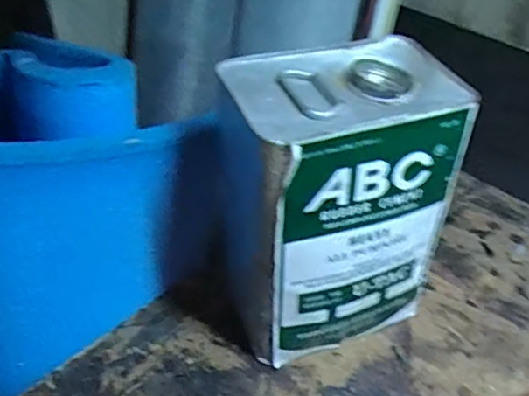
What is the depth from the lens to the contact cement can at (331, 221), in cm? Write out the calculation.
Opposite edges: (337, 45), (337, 345)
Actual span across the line of sight ≈ 24.6 cm
Apparent span = 345 − 45 = 300 px
Focal length ≈ 550 px
Depth = focal length × actual span / apparent span = 550 × 24.6 / 300 = 45.1 cm
